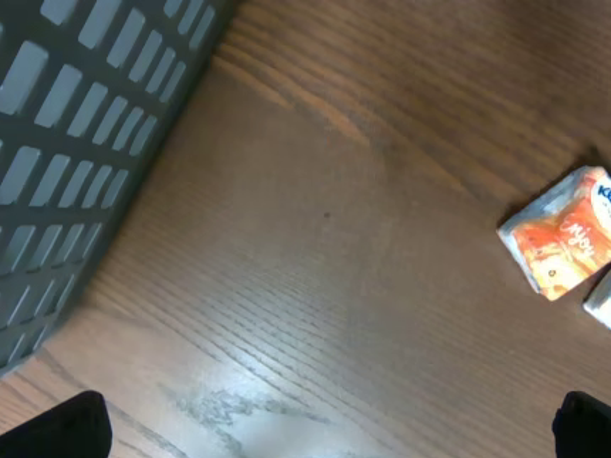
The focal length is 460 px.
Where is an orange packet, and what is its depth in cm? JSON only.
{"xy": [577, 226], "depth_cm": 27.2}
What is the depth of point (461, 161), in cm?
30.9
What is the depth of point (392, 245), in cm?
31.3
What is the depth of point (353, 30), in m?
0.311
